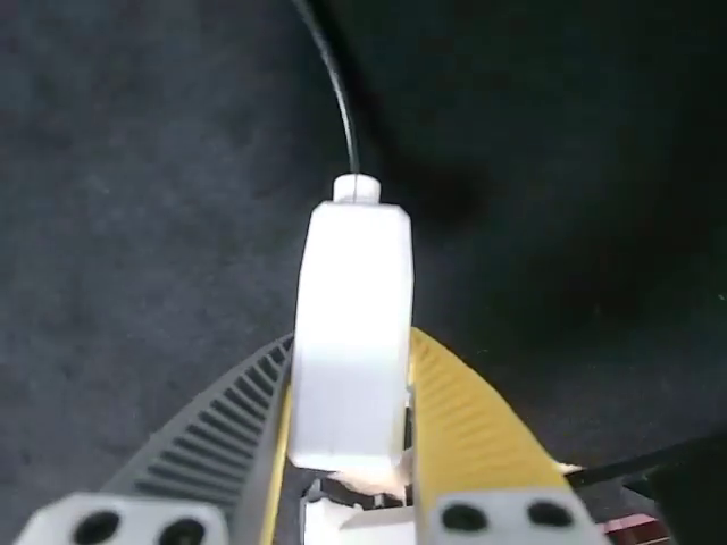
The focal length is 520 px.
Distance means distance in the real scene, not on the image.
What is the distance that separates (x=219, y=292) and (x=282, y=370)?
4.6cm

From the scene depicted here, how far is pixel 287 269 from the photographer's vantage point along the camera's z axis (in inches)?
5.69

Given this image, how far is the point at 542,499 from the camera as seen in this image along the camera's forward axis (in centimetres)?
8.0

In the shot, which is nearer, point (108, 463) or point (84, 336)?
point (84, 336)

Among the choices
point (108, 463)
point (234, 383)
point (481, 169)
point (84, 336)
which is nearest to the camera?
point (234, 383)

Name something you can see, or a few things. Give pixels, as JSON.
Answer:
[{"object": "black cable", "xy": [342, 103]}]

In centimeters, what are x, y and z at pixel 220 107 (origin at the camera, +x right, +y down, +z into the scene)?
(-2.9, -3.6, 11.7)

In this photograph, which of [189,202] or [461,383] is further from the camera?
[189,202]

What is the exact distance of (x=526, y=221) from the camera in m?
0.14

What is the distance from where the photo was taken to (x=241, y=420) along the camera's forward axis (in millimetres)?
97

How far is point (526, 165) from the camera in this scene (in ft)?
0.42

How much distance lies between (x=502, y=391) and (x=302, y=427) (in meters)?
0.09

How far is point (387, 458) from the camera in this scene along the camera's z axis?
109 millimetres

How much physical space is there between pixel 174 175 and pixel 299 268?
0.135ft

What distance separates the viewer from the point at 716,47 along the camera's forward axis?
111 millimetres

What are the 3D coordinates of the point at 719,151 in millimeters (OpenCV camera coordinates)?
(90, -28, 126)

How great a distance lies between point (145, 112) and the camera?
11.7cm

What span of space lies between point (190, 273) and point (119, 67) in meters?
0.06
